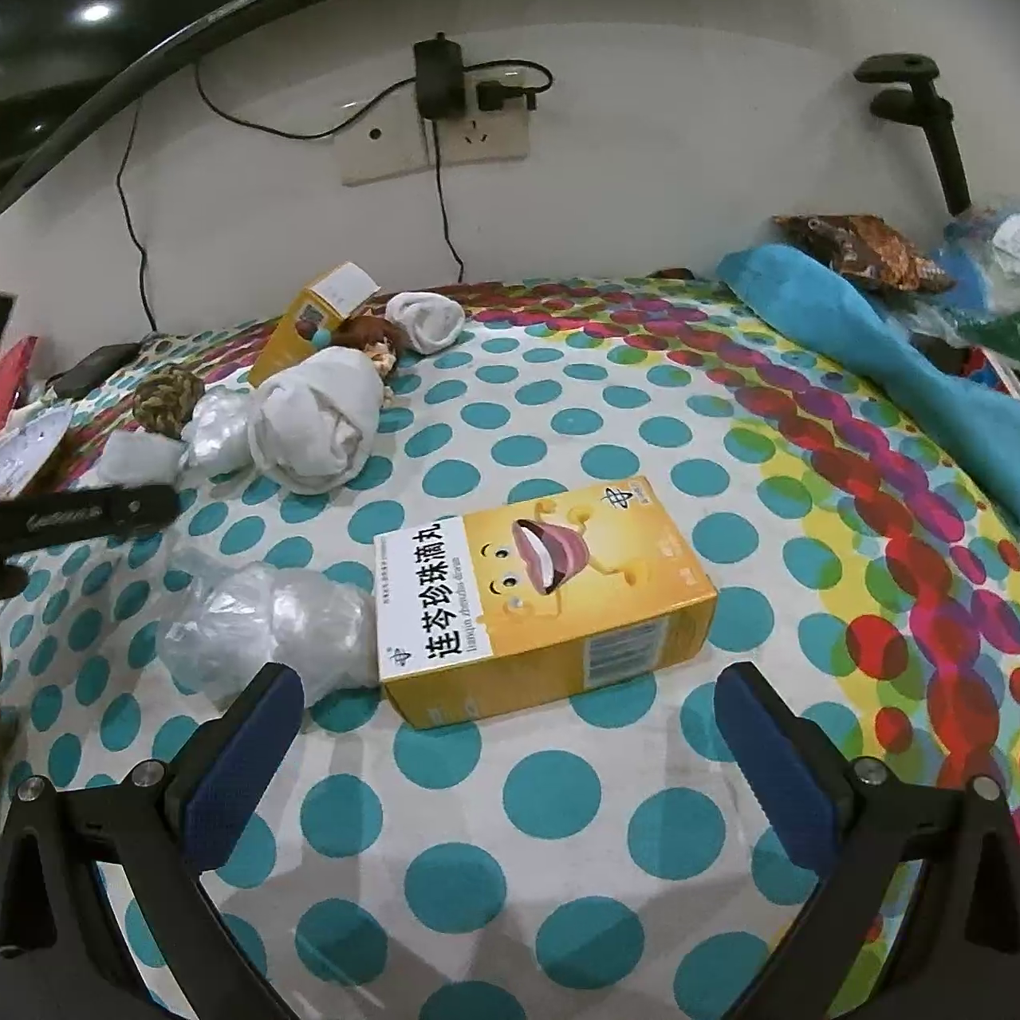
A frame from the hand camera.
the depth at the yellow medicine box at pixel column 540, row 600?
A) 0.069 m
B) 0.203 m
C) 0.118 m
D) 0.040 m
C
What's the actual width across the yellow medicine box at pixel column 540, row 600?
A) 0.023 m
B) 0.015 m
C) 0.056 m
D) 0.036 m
C
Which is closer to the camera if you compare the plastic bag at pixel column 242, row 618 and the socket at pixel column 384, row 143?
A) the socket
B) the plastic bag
B
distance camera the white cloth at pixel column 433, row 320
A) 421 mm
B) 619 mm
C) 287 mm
C
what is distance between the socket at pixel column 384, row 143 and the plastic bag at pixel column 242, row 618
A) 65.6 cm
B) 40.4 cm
B
